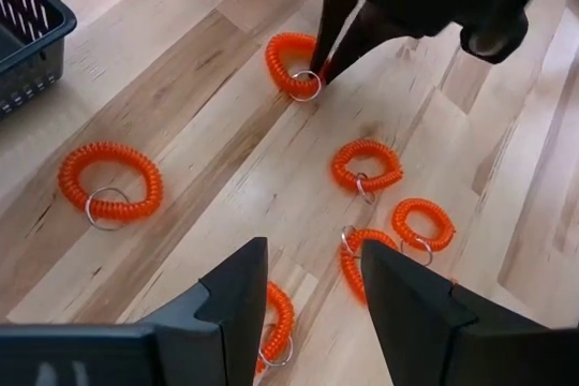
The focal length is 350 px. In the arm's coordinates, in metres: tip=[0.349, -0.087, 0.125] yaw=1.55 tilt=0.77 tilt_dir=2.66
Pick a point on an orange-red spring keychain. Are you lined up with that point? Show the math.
Orange-red spring keychain: pixel (98, 151)
Spot straight below the gripper: (230, 284)
Error right in the picture: about -0.085 m
Error up in the picture: about 0.073 m
Picture right, in the arm's axes = (cos(yaw), sin(yaw)) = (cos(1.55), sin(1.55)) = (0.021, 1.000)
Picture up, in the arm's axes = (-sin(yaw), cos(yaw)) = (-1.000, 0.021)
Move = error right * picture right + error up * picture up = -0.085 * (0.021, 1.000) + 0.073 * (-1.000, 0.021) = (-0.075, -0.083) m
Target = tip + move = (0.349, -0.087) + (-0.075, -0.083) = (0.274, -0.170) m
Length of the move = sqrt((-0.075)^2 + (-0.083)^2) = 0.112 m
Lined up (within 0.02 m)? 0.112 >= 0.02, so no
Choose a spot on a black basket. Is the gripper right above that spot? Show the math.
Black basket: pixel (24, 55)
Spot straight below the gripper: (230, 284)
Error right in the picture: about -0.114 m
Error up in the picture: about 0.095 m
Picture right, in the arm's axes = (cos(yaw), sin(yaw)) = (cos(1.55), sin(1.55)) = (0.021, 1.000)
Picture up, in the arm's axes = (-sin(yaw), cos(yaw)) = (-1.000, 0.021)
Move = error right * picture right + error up * picture up = -0.114 * (0.021, 1.000) + 0.095 * (-1.000, 0.021) = (-0.097, -0.112) m
Target = tip + move = (0.349, -0.087) + (-0.097, -0.112) = (0.252, -0.199) m
Length of the move = sqrt((-0.097)^2 + (-0.112)^2) = 0.148 m
Lined up (within 0.02 m)? 0.148 >= 0.02, so no
